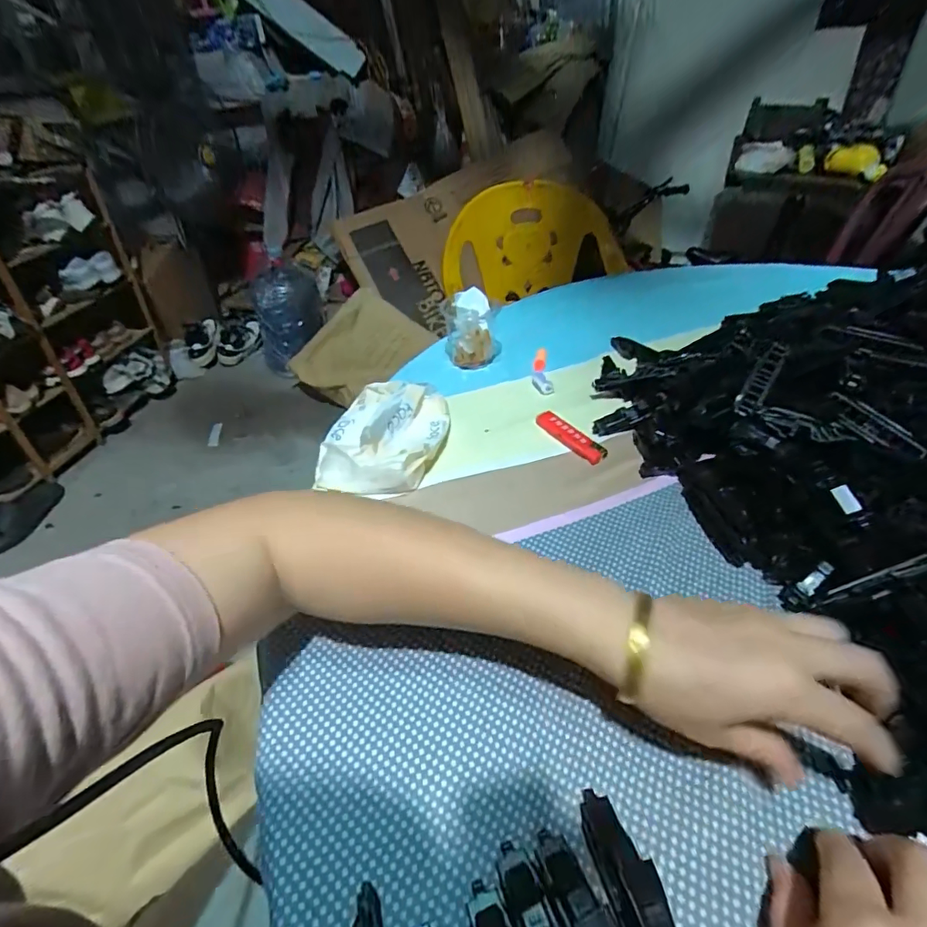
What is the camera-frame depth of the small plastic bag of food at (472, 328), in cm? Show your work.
Edges: (462, 290), (475, 369)
Real span across the line of sight: about 9.7 cm
Span in pixels = sqrt((475 - 462)^2 + (369 - 290)^2) = 80 px
Focal length: about 510 px
Distance from the camera = focal length * real span / span in pixels = 510 * 9.7 / 80 = 61.8 cm
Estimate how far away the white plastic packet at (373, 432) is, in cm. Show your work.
Edges: (321, 443), (445, 442)
Real span across the line of sight: about 11.7 cm
Span in pixels = sqrt((445 - 321)^2 + (443 - 442)^2) = 124 px
Distance from the camera = focal length * real span / span in pixels = 510 * 11.7 / 124 = 48.1 cm
